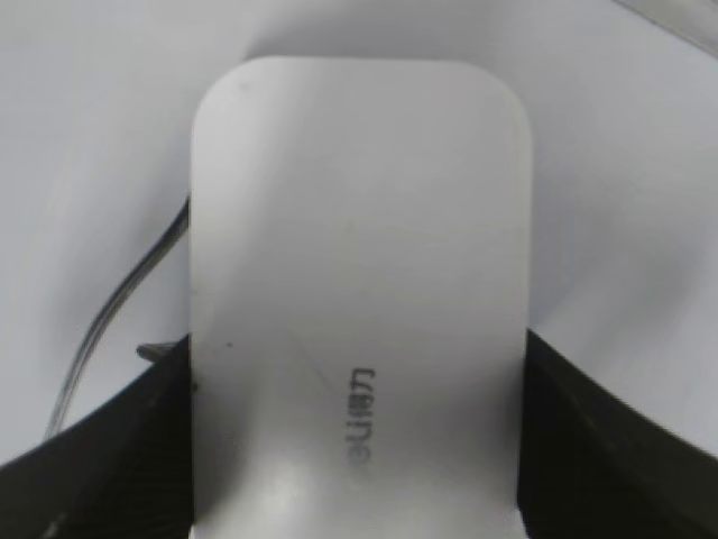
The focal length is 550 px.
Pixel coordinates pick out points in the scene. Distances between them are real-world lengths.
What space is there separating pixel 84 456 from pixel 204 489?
0.030m

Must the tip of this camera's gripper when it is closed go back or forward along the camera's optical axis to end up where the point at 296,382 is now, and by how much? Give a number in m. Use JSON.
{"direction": "back", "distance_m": 0.026}

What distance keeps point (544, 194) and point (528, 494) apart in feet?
0.229

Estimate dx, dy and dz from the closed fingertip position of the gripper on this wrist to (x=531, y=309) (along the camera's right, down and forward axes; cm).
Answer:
(4.4, -1.0, 1.9)

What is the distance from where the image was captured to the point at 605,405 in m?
0.087

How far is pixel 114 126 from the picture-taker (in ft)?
0.405

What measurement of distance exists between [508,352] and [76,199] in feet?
0.323

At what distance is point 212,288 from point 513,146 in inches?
2.27

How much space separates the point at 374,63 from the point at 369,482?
0.072 metres

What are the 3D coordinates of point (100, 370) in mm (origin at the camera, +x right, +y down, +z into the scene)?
(-61, 28, 131)

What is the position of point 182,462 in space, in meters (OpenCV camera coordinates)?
(-0.030, 0.036, 0.094)

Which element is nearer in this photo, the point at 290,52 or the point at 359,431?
the point at 359,431

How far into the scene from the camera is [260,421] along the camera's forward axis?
0.095m

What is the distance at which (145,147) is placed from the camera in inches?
4.90

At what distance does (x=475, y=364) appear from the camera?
97mm

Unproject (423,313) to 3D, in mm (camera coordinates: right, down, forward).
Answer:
(11, 11, 96)

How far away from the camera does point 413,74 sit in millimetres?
96

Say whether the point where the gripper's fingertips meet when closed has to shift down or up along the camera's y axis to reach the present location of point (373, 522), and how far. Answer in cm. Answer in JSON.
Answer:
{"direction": "down", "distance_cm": 2.2}

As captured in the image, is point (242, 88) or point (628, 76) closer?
point (242, 88)

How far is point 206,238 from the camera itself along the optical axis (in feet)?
0.311

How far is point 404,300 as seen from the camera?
0.313 ft

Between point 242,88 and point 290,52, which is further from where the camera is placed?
point 290,52

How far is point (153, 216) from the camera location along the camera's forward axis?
0.127 m

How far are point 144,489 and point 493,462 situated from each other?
0.188ft

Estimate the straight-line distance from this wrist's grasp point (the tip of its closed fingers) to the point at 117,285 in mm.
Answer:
59
